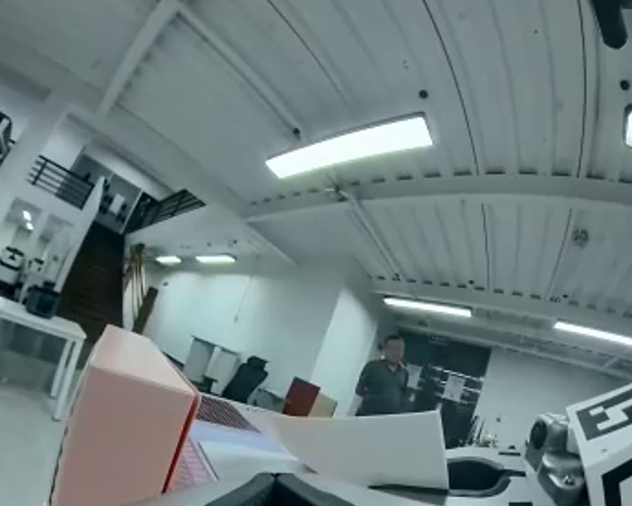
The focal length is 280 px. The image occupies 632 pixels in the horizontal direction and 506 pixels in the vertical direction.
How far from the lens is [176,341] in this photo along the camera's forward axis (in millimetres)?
4691

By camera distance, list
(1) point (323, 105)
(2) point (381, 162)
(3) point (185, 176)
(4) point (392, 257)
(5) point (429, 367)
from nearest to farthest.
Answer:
(1) point (323, 105) < (2) point (381, 162) < (3) point (185, 176) < (4) point (392, 257) < (5) point (429, 367)

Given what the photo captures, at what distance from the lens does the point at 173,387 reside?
0.391 ft

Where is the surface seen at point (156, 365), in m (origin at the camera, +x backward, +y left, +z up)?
(-0.157, 0.109, -0.072)

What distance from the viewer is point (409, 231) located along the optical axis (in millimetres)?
3056

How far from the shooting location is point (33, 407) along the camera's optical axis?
1322mm

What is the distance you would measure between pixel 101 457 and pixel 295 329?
376.9 cm

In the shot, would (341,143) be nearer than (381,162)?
Yes

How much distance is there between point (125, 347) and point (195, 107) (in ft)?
8.798

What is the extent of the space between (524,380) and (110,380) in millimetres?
5464

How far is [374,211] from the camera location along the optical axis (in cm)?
296.4

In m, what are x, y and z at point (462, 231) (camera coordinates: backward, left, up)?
(-2.712, -1.436, 0.257)

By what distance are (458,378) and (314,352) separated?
8.826 ft

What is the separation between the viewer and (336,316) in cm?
363.9

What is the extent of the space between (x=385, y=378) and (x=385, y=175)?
1.823 metres

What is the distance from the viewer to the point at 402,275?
397.9 centimetres

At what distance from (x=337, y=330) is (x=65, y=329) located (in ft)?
10.206

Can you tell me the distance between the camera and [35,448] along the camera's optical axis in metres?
0.935

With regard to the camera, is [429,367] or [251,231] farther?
[429,367]

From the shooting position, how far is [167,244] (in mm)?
4973

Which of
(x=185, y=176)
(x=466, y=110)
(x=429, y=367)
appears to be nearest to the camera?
(x=466, y=110)

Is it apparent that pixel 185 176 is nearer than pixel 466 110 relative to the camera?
No

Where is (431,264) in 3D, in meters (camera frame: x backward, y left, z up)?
(-3.457, -1.439, -0.104)
